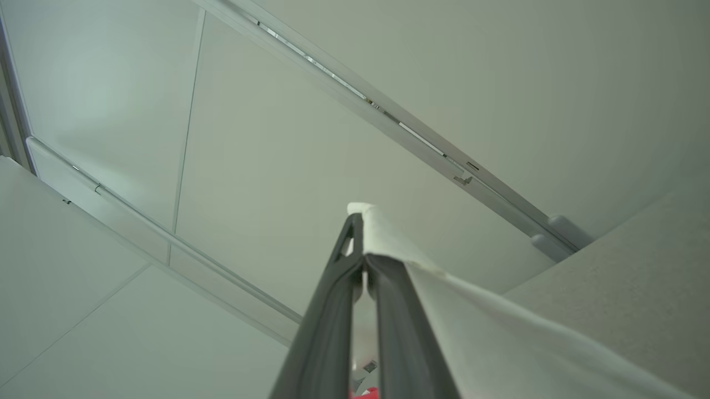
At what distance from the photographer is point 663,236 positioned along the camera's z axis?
27.9 centimetres

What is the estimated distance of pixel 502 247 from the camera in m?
0.675
